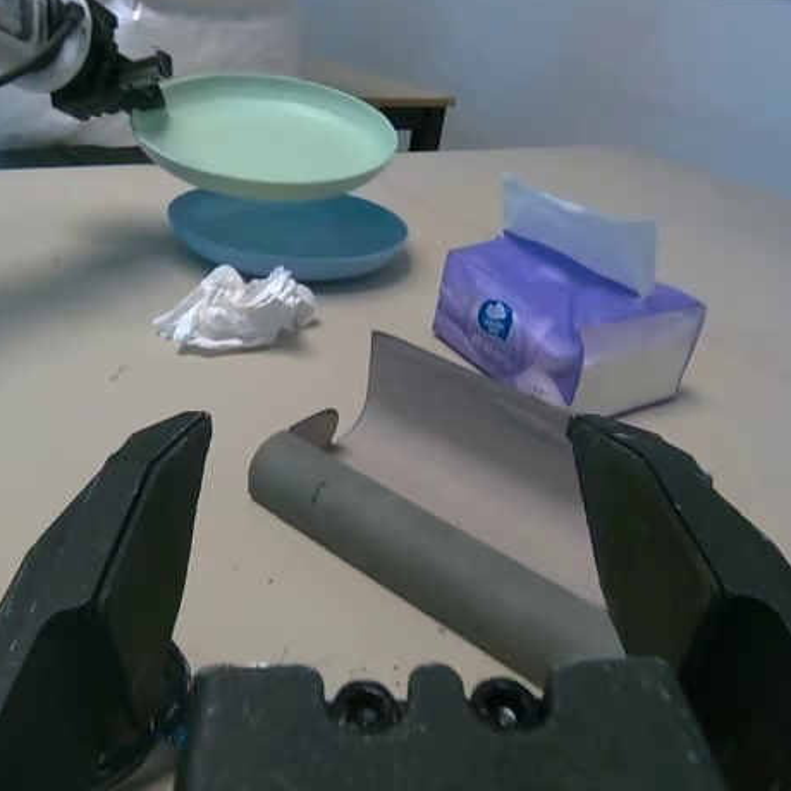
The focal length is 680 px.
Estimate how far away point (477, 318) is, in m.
0.385
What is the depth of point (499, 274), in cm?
38.4
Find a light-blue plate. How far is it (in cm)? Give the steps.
Pixel: (288, 234)
Edge pixels: (173, 233), (407, 241)
Span in the image = √((407 − 173)² + (241 − 233)²) = 234 px
True span ≈ 17.5 cm
Distance from the camera = focal length × true span ÷ span in the image = 680 × 17.5 ÷ 234 = 50.9 cm
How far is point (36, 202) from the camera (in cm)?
57.0
